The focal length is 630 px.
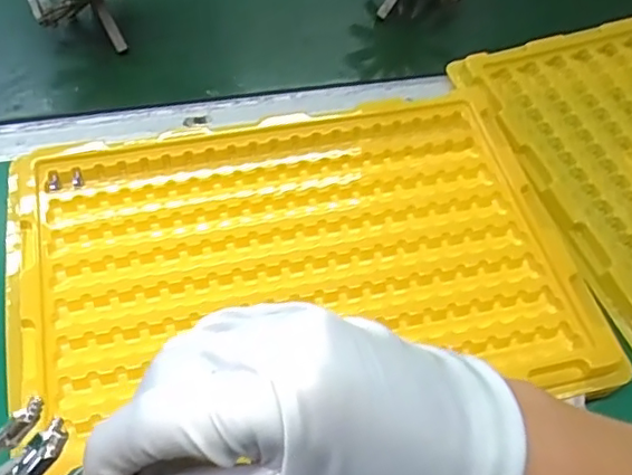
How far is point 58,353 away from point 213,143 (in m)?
0.191

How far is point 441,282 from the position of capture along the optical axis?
428 millimetres

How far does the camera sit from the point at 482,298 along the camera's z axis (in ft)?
1.384

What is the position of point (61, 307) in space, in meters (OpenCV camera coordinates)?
(-0.165, 0.046, 0.395)

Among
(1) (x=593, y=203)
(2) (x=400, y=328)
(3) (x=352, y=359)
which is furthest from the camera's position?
(1) (x=593, y=203)

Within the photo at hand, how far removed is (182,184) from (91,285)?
4.01 inches

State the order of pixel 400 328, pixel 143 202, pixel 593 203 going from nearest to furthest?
pixel 400 328 < pixel 143 202 < pixel 593 203

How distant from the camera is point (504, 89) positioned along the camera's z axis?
1.807 feet

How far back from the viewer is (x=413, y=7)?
0.646 meters

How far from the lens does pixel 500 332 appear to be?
407mm

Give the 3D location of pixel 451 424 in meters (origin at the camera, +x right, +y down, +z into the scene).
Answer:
(0.040, 0.055, 0.184)

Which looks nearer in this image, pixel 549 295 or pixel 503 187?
pixel 549 295

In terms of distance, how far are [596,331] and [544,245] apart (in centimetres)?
6.7

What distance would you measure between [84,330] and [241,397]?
250 millimetres

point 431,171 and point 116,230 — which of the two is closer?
point 116,230

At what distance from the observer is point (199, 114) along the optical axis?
1.736 ft

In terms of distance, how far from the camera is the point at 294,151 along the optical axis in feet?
1.599

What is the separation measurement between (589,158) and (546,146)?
0.033m

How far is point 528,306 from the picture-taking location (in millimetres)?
428

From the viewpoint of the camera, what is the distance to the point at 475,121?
0.506m

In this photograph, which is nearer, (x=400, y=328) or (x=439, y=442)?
(x=439, y=442)

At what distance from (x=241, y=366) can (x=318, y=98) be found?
0.415 meters

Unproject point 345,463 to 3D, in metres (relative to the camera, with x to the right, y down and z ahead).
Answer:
(0.008, 0.061, 0.167)
